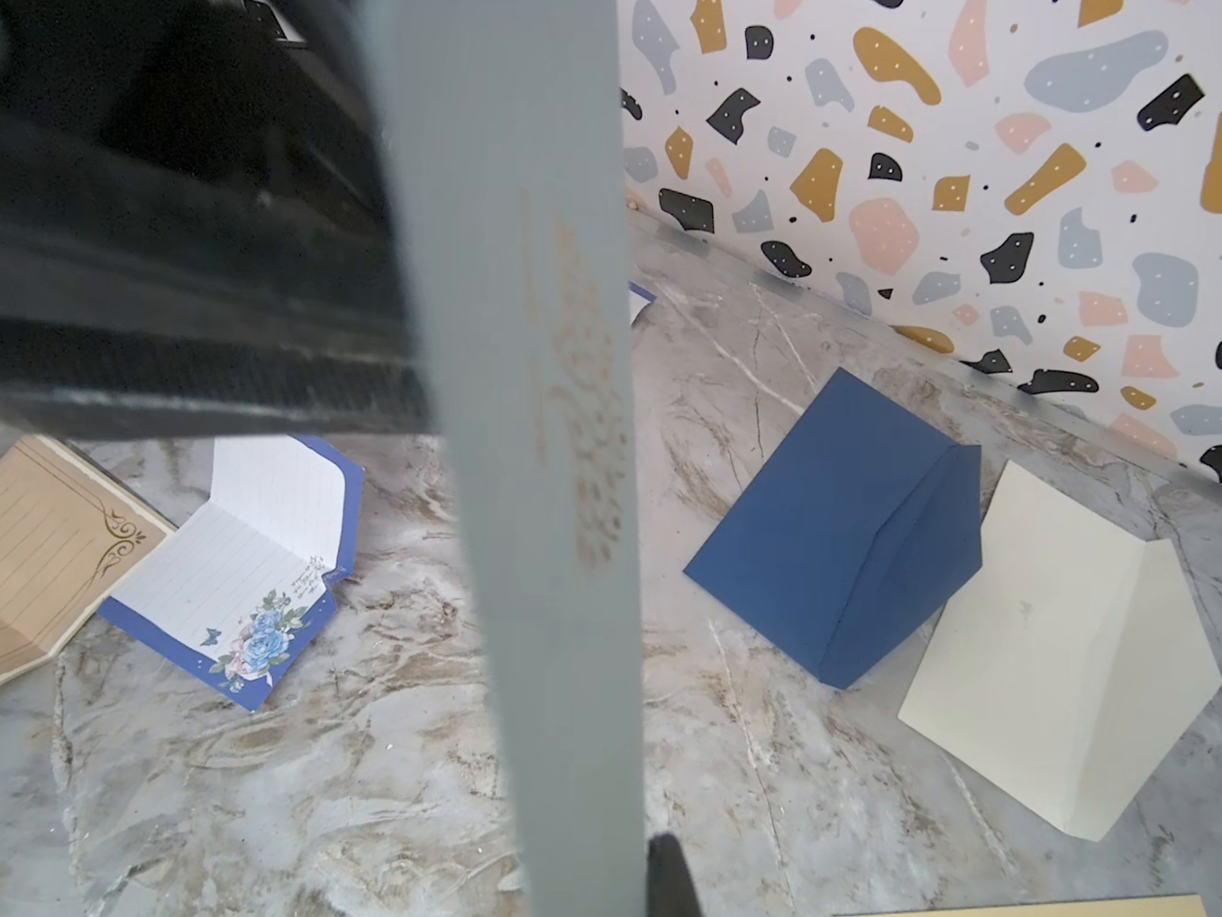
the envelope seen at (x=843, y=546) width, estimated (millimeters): 148
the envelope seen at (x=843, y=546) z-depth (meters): 0.43
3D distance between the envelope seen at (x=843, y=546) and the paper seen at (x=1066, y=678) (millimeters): 161
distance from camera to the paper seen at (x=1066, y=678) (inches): 16
